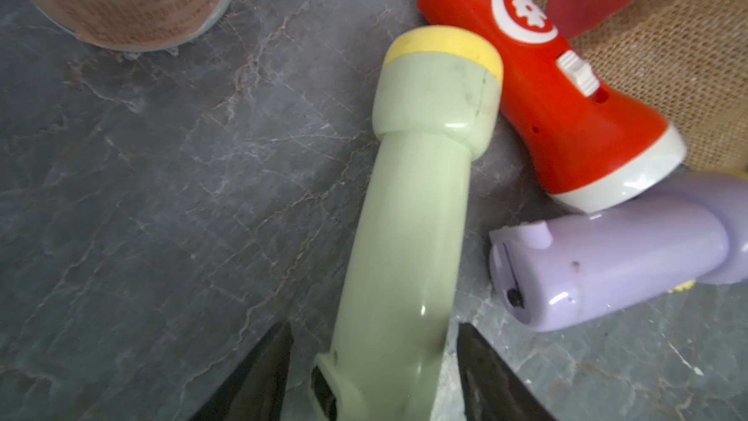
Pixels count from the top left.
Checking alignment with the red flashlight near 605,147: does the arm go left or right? Right
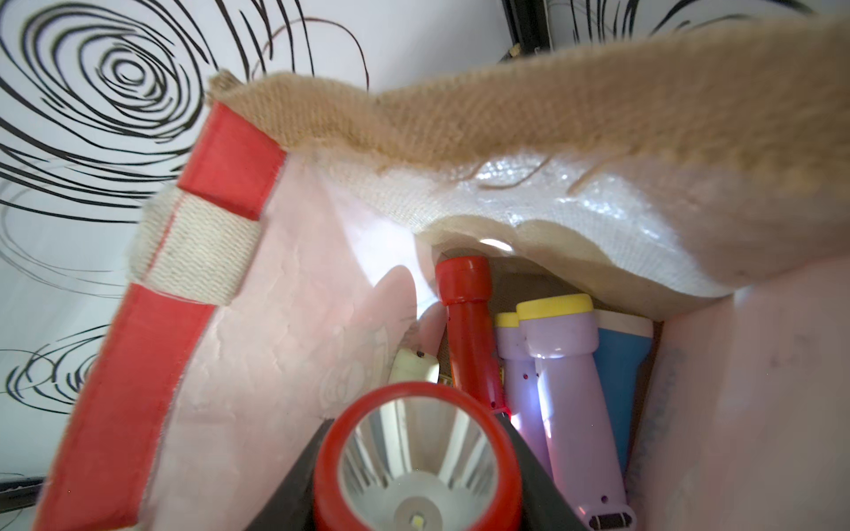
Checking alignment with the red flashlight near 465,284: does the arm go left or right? Right
